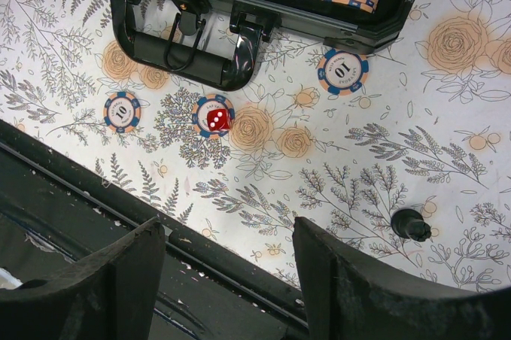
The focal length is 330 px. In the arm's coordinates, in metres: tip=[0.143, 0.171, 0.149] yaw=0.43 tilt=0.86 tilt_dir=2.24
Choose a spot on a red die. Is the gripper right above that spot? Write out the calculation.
Red die: at (219, 120)
Spot straight below the gripper: (272, 196)
Gap right in the image: about -0.042 m
Gap up in the image: about 0.066 m
Image right, in the arm's axes = (cos(yaw), sin(yaw)) = (cos(0.43), sin(0.43)) = (0.909, 0.417)
Image up, in the arm's axes = (-sin(yaw), cos(yaw)) = (-0.417, 0.909)
Move = gap right * image right + gap up * image up = -0.042 * (0.909, 0.417) + 0.066 * (-0.417, 0.909) = (-0.066, 0.042) m
Goal = tip + move = (0.143, 0.171) + (-0.066, 0.042) = (0.077, 0.213) m
Distance to move = sqrt((-0.066)^2 + 0.042^2) = 0.078 m
Lined up (within 0.02 m)? 0.078 >= 0.02, so no
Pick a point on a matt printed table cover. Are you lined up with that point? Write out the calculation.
Matt printed table cover: at (427, 143)
Spot straight below the gripper: (272, 196)
Gap right in the image: about 0.123 m
Gap up in the image: about 0.046 m
Image right, in the arm's axes = (cos(yaw), sin(yaw)) = (cos(0.43), sin(0.43)) = (0.909, 0.417)
Image up, in the arm's axes = (-sin(yaw), cos(yaw)) = (-0.417, 0.909)
Move = gap right * image right + gap up * image up = 0.123 * (0.909, 0.417) + 0.046 * (-0.417, 0.909) = (0.093, 0.093) m
Goal = tip + move = (0.143, 0.171) + (0.093, 0.093) = (0.236, 0.264) m
Distance to move = sqrt(0.093^2 + 0.093^2) = 0.132 m
Lined up (within 0.02 m)? 0.132 >= 0.02, so no
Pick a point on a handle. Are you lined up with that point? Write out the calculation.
Handle: at (190, 63)
Spot straight below the gripper: (272, 196)
Gap right in the image: about -0.066 m
Gap up in the image: about 0.114 m
Image right, in the arm's axes = (cos(yaw), sin(yaw)) = (cos(0.43), sin(0.43)) = (0.909, 0.417)
Image up, in the arm's axes = (-sin(yaw), cos(yaw)) = (-0.417, 0.909)
Move = gap right * image right + gap up * image up = -0.066 * (0.909, 0.417) + 0.114 * (-0.417, 0.909) = (-0.108, 0.076) m
Goal = tip + move = (0.143, 0.171) + (-0.108, 0.076) = (0.035, 0.247) m
Distance to move = sqrt((-0.108)^2 + 0.076^2) = 0.132 m
Lined up (within 0.02 m)? 0.132 >= 0.02, so no
